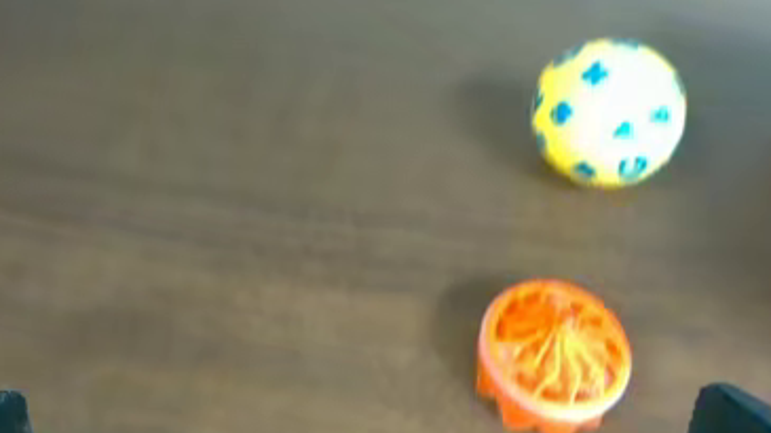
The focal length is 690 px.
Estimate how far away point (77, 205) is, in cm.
30.1
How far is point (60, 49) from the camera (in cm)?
37.8
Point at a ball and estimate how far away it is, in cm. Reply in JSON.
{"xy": [609, 104], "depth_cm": 28.3}
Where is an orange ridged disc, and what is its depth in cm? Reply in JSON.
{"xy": [552, 372], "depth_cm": 23.0}
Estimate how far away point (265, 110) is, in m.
0.353
